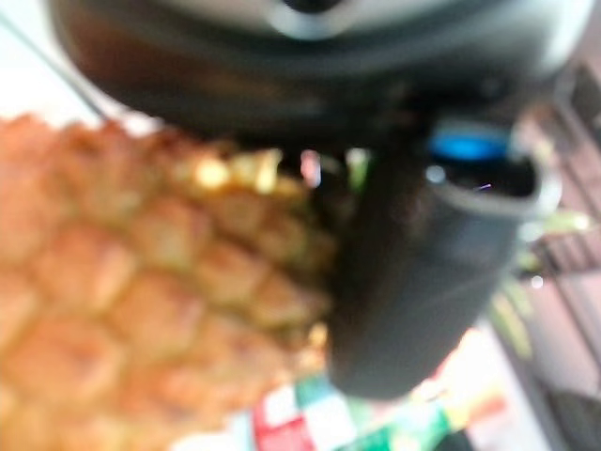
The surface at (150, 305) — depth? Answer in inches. Approximately 2.5 in.
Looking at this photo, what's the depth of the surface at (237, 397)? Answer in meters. Approximately 0.073 m.
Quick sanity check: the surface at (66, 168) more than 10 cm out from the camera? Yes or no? No.
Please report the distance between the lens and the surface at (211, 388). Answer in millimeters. Approximately 70 mm.
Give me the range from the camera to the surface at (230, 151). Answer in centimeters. Approximately 7.1 cm.
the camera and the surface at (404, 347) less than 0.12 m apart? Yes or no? Yes.
